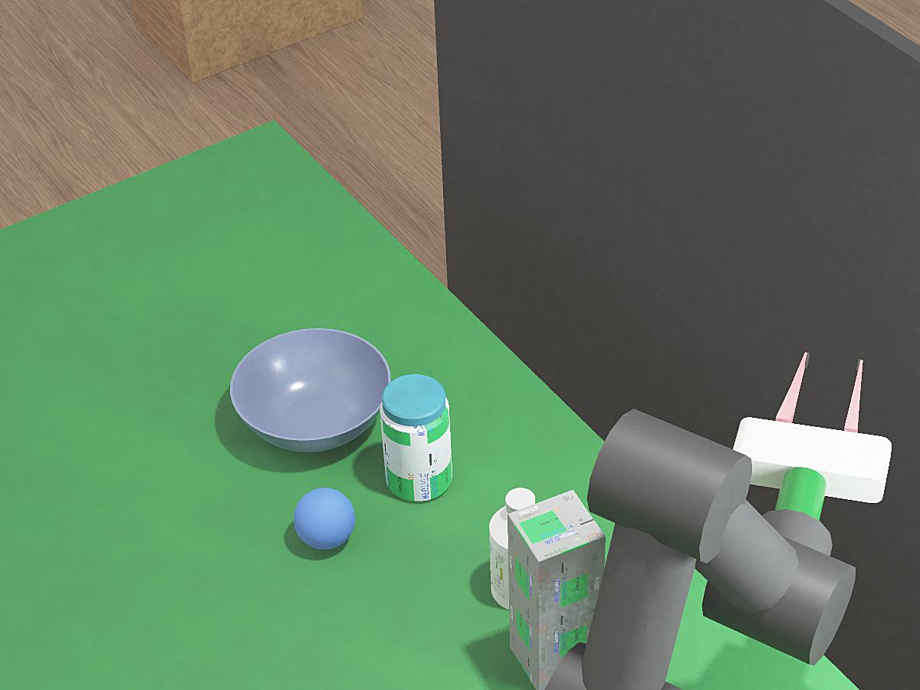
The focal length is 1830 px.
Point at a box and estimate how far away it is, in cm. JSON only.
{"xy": [552, 581], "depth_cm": 173.2}
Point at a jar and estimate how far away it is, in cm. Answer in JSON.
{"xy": [416, 438], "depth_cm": 196.5}
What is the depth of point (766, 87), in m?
2.04
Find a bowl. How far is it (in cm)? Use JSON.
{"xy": [310, 389], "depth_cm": 216.9}
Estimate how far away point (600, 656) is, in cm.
163.4
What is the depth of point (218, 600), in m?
1.95
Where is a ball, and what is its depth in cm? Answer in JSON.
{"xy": [324, 518], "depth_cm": 194.9}
